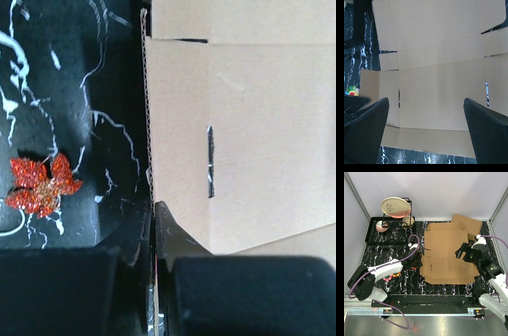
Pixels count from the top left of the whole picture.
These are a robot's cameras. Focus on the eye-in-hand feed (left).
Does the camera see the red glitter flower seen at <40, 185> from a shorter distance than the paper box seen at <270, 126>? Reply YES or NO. YES
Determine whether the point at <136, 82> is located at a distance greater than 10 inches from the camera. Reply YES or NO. NO
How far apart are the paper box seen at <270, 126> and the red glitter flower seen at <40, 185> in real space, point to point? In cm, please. 18.6
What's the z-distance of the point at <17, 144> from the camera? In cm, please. 16.6
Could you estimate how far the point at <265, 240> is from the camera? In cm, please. 26.5
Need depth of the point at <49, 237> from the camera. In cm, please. 18.6
